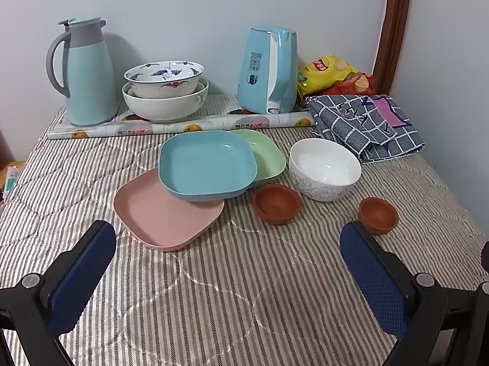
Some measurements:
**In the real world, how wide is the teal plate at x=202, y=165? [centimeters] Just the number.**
14.5

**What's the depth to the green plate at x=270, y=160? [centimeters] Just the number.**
48.6

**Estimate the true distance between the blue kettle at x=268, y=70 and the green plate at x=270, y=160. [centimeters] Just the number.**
20.9

